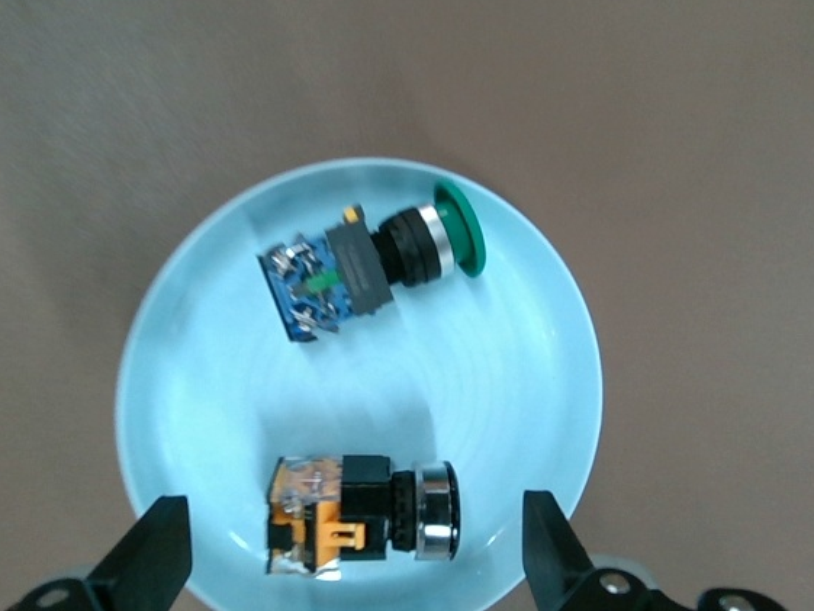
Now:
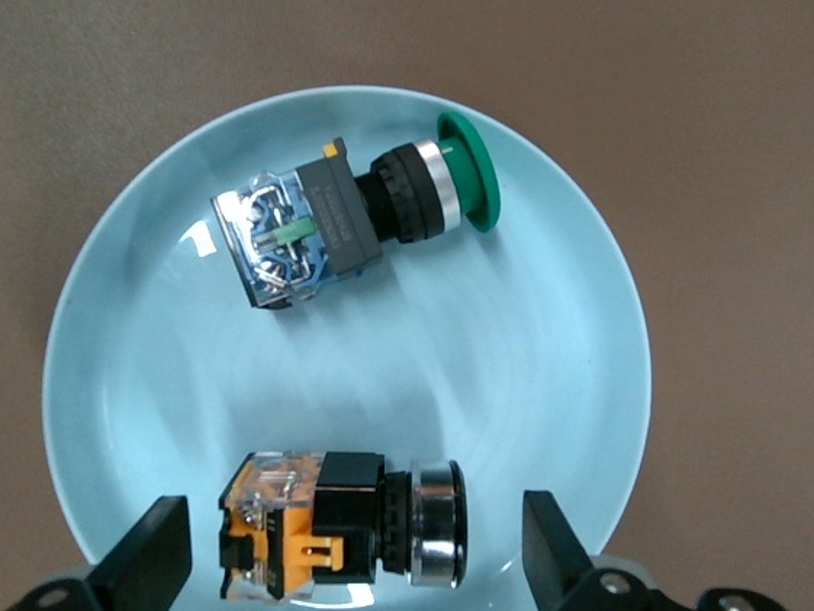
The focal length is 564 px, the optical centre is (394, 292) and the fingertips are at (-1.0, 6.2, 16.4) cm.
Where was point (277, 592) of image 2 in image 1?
[312, 567]
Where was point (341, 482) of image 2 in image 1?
[360, 480]
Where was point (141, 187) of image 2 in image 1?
[195, 244]
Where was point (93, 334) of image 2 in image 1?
[154, 362]
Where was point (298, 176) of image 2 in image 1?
[326, 237]
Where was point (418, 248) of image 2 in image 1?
[419, 290]
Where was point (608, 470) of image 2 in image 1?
[568, 466]
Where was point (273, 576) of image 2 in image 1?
[309, 555]
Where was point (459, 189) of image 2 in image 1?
[453, 244]
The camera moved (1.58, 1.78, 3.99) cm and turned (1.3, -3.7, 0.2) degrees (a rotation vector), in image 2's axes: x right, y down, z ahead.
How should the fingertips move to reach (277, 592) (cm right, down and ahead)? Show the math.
Same point in image 1: (312, 567)
Lens distortion: small
Corrected for the turn = (312, 567) rotated by (-1.3, 3.7, -0.2) degrees = (349, 581)
Parallax in x = 349 − 277 = 72 px
Pixels from centre = 349 − 394 = -45 px
Depth = (focal length × move right − pixels from centre × move ahead) / parallax = (564 × 1.58 − (-45) × 3.99) / 72 = (891.12 − (-179.55)) / 72 = 1070.67 / 72 = 14.9 cm
Right of the camera = (x − centre x) × depth / focal length = (277 − 394) × 14.9 / 564 = -3.1 cm
Down from the camera = (y − centre y) × depth / focal length = (592 − 292) × 14.9 / 564 = 7.9 cm
From the fingertips = (right, down, depth) − fingertips = (-3.1, 7.9, 14.9) − (-1.0, 6.2, 16.4) = (-2.1, 1.7, -1.5) cm
Between the fingers? maybe
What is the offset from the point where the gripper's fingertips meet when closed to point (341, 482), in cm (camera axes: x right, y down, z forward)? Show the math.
Same point in image 1: (360, 480)
Lens distortion: small
Corrected for the turn = (360, 480) rotated by (-1.3, 3.7, -0.2) degrees = (397, 494)
Parallax in x = 397 − 341 = 56 px
Pixels from centre = 397 − 394 = 3 px
Depth = (focal length × move right − pixels from centre × move ahead) / parallax = (564 × 1.58 − 3 × 3.99) / 56 = (891.12 − 11.97) / 56 = 879.15 / 56 = 15.7 cm
Right of the camera = (x − centre x) × depth / focal length = (341 − 394) × 15.7 / 564 = -1.5 cm
Down from the camera = (y − centre y) × depth / focal length = (482 − 292) × 15.7 / 564 = 5.3 cm
From the fingertips = (right, down, depth) − fingertips = (-1.5, 5.3, 15.7) − (-1.0, 6.2, 16.4) = (-0.5, -0.9, -0.7) cm
Between the fingers? yes
